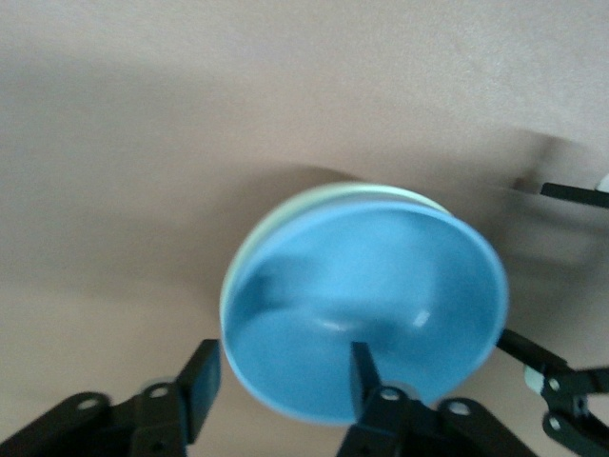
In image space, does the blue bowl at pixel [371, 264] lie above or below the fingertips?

Above

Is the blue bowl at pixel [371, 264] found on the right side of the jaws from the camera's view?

Yes

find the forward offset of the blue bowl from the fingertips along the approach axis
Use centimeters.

6.7 cm

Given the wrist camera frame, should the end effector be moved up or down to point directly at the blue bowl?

Up

